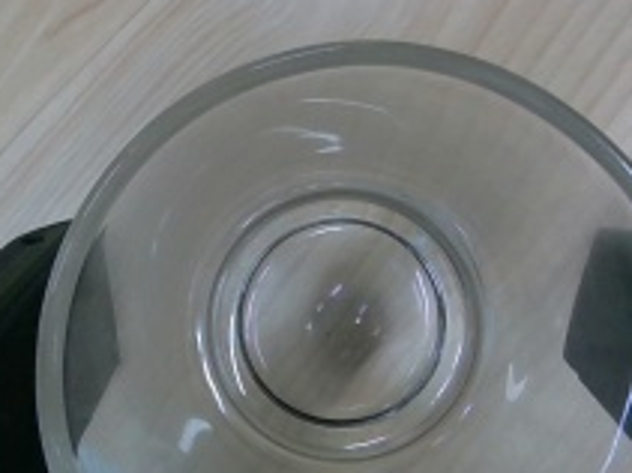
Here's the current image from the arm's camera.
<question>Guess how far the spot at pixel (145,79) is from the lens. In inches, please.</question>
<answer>8 inches</answer>
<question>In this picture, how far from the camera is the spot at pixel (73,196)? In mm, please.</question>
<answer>195 millimeters</answer>
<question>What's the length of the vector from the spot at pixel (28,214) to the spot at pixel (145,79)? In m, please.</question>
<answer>0.05 meters</answer>
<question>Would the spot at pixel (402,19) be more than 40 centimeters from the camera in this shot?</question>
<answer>no</answer>
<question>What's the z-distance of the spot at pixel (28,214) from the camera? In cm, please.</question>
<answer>20 centimeters</answer>
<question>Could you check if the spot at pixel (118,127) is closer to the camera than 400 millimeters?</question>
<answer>yes</answer>
